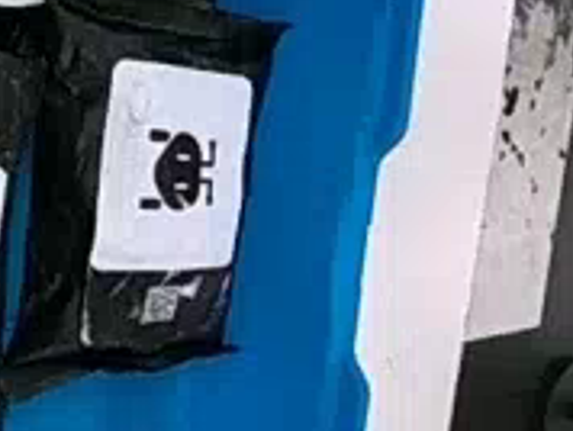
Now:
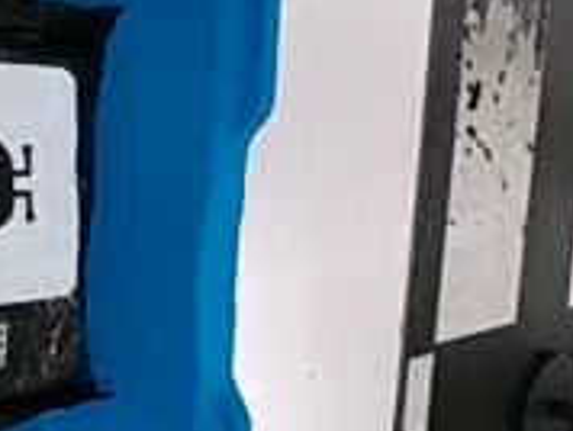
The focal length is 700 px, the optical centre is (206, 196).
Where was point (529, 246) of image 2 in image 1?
[556, 251]
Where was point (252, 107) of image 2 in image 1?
[388, 133]
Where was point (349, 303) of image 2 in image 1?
[424, 300]
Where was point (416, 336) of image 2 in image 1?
hidden
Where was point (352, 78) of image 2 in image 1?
[439, 98]
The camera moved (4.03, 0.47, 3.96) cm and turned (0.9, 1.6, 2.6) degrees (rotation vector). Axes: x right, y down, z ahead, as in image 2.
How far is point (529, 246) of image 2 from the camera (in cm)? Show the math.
Match in image 1: (556, 251)
Lens distortion: small
With the camera's turn undone = (556, 251) rotated by (-0.9, -1.6, -2.6) degrees = (535, 246)
Disparity in x = 535 - 529 = 6 px, too small to triangulate
Depth ≈ 199.1 cm
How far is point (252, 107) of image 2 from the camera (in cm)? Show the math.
Match in image 1: (388, 133)
Lens distortion: small
With the camera's turn undone = (388, 133) rotated by (-0.9, -1.6, -2.6) degrees = (364, 137)
Disparity in x = 364 - 252 = 112 px
Pixels from centre = 364 - 206 = 158 px
Depth = (focal length · move right - pixels from centre · move ahead) / disparity = (700 · 4.03 - 158 · 3.96) / 112 = (2821 - 625.68) / 112 = 2195.32 / 112 = 19.6 cm
